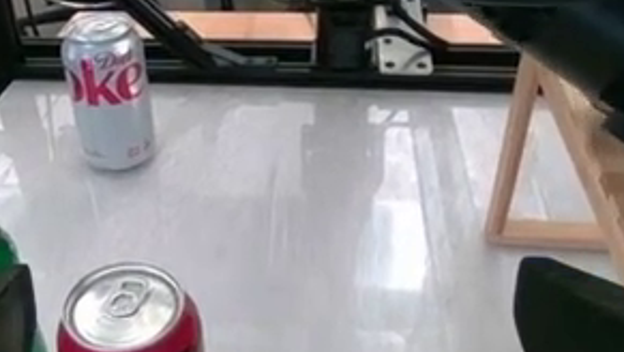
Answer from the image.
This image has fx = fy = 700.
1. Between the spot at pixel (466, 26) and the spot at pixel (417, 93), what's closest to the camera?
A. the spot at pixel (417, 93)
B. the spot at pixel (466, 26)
A
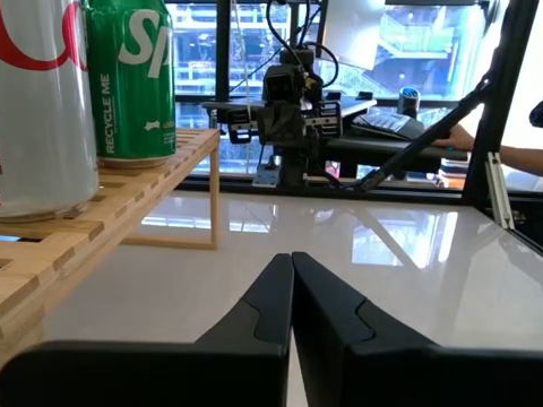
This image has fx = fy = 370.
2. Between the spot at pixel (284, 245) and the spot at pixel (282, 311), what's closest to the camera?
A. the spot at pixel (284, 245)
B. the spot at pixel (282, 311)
B
